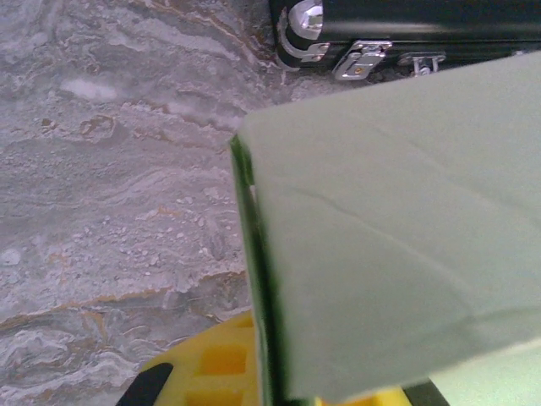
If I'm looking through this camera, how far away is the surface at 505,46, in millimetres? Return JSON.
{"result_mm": 235}
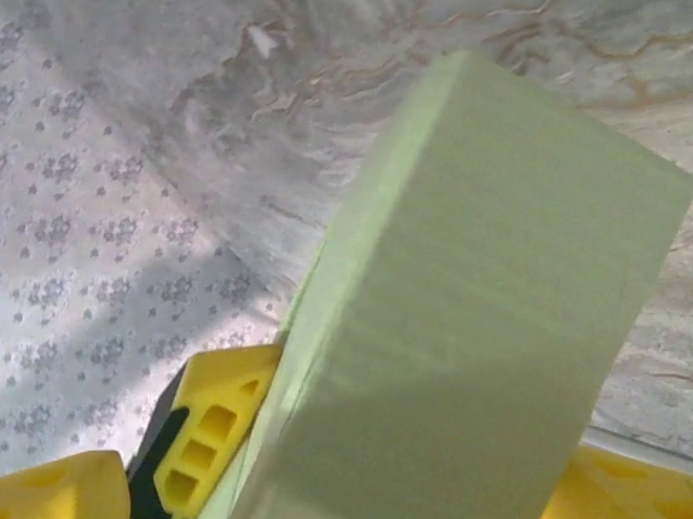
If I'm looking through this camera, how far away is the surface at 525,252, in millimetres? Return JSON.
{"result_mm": 77}
